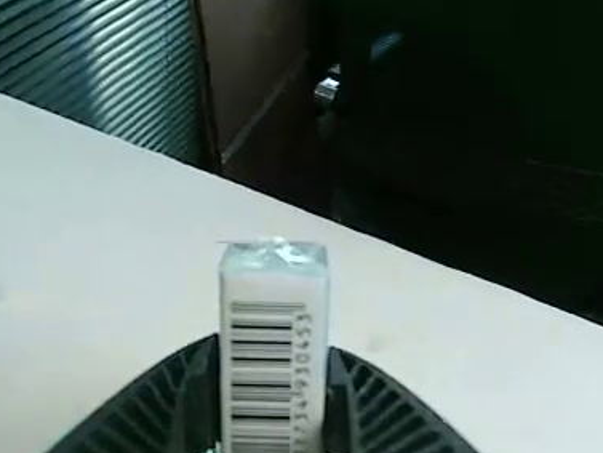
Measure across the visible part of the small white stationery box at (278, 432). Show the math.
Actual size ≈ 1.8 cm
Edges: (221, 432), (322, 432)
Size in pixels = 322 − 221 = 101 px
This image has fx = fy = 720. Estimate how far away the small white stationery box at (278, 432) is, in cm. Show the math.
Depth = focal length × actual size / size in pixels = 720 × 1.8 / 101 = 12.8 cm
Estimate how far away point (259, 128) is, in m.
1.339
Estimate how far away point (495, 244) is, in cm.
85.9
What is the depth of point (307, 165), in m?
1.562
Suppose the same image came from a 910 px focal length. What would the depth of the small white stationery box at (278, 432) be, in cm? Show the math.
Depth = focal length × actual size / size in pixels = 910 × 1.8 / 101 = 16.2 cm
